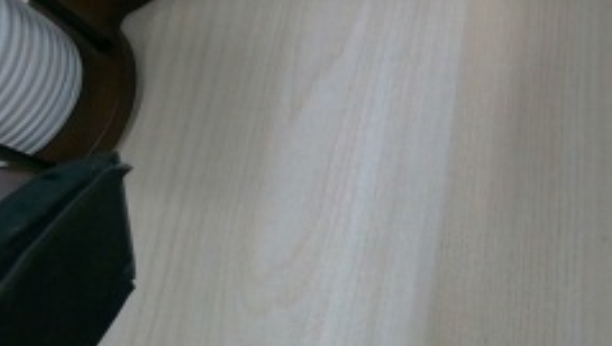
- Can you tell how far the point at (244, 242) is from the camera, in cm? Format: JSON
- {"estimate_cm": 23.5}
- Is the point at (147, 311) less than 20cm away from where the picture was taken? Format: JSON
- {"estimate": false}
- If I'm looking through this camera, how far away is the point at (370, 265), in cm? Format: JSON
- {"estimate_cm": 21.6}
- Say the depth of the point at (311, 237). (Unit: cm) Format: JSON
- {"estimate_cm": 22.7}
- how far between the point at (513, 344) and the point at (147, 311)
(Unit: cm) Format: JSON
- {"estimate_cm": 14.5}
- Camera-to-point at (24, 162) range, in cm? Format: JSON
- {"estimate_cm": 24.3}
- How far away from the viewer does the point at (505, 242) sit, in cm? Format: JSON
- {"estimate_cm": 20.3}
